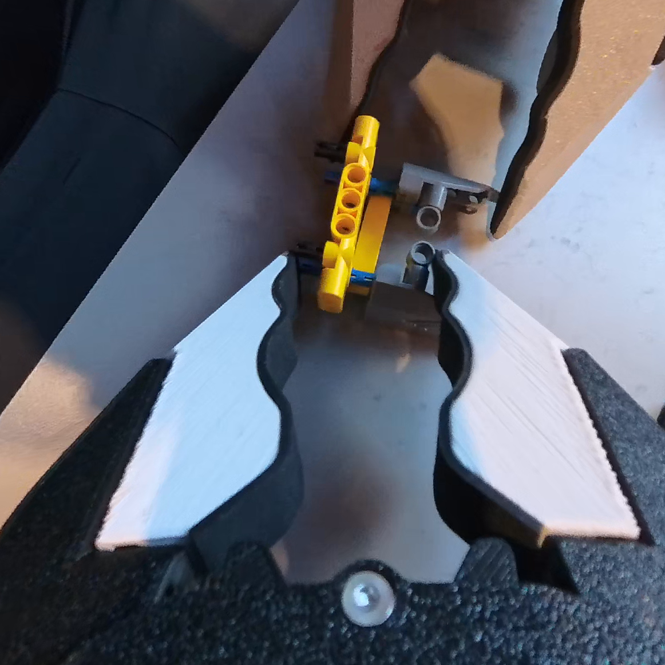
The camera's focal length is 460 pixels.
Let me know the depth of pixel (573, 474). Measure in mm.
69 millimetres
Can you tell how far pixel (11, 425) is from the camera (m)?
0.146 metres
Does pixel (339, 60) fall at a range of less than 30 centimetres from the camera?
Yes
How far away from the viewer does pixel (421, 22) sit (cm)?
17.5 centimetres
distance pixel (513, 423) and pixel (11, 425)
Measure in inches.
5.6 inches
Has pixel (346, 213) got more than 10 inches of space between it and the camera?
No
